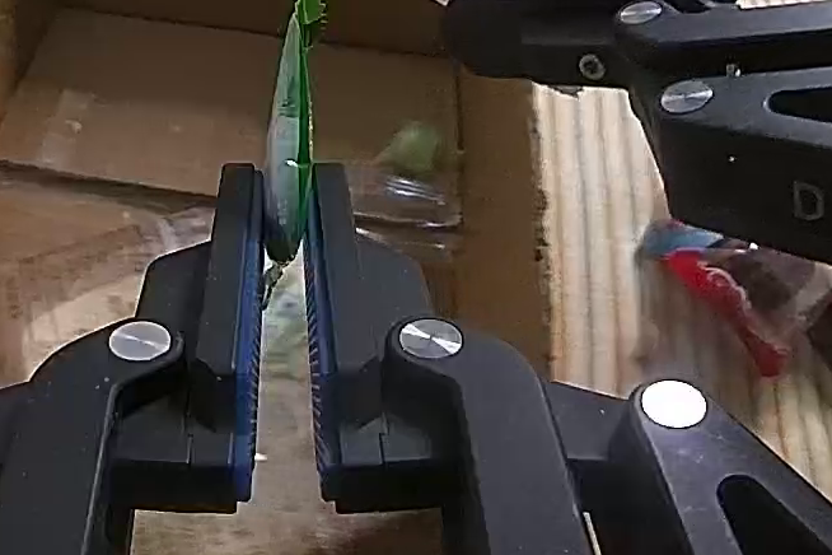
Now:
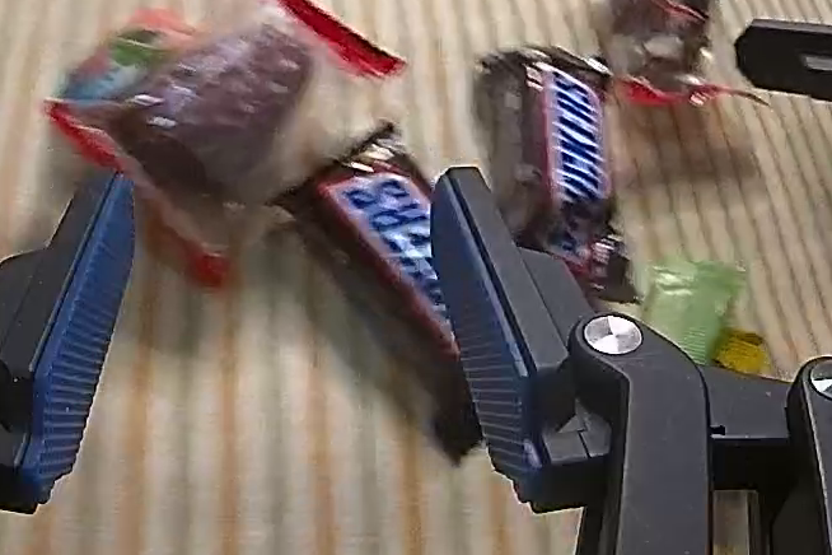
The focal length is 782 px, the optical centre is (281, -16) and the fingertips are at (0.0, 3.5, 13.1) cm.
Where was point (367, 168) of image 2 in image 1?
out of view
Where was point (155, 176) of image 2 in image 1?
[753, 301]
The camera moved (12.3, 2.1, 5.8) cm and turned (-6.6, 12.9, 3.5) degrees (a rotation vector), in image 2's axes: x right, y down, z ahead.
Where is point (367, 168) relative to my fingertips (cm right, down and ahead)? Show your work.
Match in image 1: out of view, so can't triangulate
Estimated depth ≈ 17.1 cm
Right of the camera = (x - centre x) × depth / focal length = (367 - 281) × 17.1 / 782 = 1.9 cm
Down from the camera = (y - centre y) × depth / focal length = (168 - (-16)) × 17.1 / 782 = 4.0 cm
Offset = (right, down, depth) - fingertips = (1.9, 4.0, 17.1) - (0.0, 3.5, 13.1) = (1.9, 0.5, 4.0) cm
Is that point where the fingertips would close? no
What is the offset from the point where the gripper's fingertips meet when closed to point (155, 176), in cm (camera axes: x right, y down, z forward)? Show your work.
Match in image 1: (753, 301)
Lens distortion: too large to triangulate
Estimated depth ≈ 15.9 cm
Right of the camera = (x - centre x) × depth / focal length = (155 - 281) × 15.9 / 782 = -2.6 cm
Down from the camera = (y - centre y) × depth / focal length = (176 - (-16)) × 15.9 / 782 = 3.9 cm
Offset = (right, down, depth) - fingertips = (-2.6, 3.9, 15.9) - (0.0, 3.5, 13.1) = (-2.6, 0.4, 2.8) cm
Is that point where the fingertips would close? no
